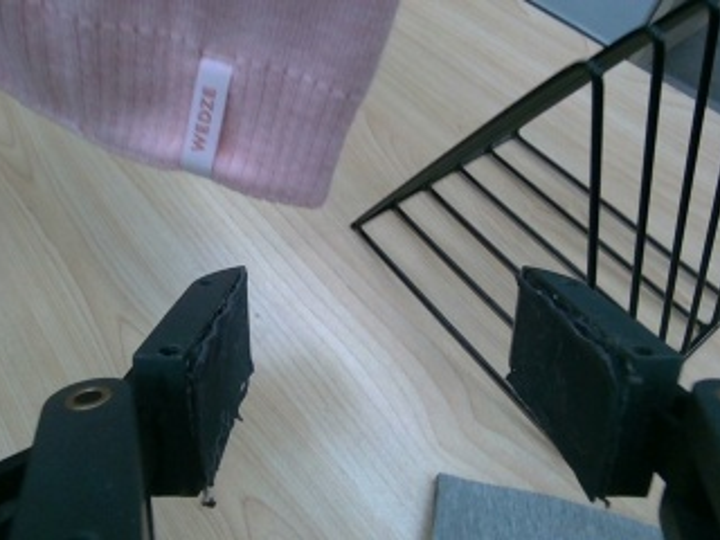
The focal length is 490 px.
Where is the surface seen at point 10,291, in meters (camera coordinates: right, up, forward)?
(-0.214, -0.013, 0.288)

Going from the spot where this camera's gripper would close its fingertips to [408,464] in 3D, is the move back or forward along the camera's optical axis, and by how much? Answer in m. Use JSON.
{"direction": "forward", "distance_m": 0.138}

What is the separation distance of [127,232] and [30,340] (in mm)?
86

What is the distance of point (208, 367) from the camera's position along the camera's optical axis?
7.5cm

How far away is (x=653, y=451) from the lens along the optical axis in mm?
72

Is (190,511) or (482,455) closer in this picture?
(190,511)

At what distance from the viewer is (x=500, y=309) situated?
0.981 ft

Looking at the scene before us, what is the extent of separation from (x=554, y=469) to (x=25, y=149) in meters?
0.41

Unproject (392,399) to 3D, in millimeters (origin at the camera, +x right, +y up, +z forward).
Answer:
(18, -71, 268)

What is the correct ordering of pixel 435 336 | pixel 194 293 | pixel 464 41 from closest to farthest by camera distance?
pixel 194 293
pixel 435 336
pixel 464 41

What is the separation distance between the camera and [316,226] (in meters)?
0.33

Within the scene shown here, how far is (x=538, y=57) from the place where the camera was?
0.44 meters

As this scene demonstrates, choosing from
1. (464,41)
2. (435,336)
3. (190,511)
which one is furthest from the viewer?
(464,41)

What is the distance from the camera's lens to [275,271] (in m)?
0.31

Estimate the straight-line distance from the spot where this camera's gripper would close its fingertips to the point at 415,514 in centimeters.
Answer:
17.0

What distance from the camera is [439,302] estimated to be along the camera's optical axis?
11.90 inches

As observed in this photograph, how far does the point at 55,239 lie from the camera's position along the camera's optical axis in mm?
309

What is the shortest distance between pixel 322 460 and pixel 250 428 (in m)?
0.04

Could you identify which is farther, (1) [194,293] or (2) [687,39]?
(2) [687,39]

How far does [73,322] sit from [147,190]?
4.15 inches

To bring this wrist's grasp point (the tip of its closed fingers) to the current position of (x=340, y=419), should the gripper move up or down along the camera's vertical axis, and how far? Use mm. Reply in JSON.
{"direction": "down", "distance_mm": 73}

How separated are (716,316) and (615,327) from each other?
11.26 inches

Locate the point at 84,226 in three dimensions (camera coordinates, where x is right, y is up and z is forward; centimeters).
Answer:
(-18.3, 2.9, 31.6)

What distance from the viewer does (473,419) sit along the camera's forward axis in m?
0.27

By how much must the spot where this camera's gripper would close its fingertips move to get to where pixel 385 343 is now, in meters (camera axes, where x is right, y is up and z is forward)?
(0.010, -0.036, 0.173)

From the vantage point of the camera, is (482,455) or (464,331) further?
(464,331)

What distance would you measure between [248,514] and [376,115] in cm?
29.4
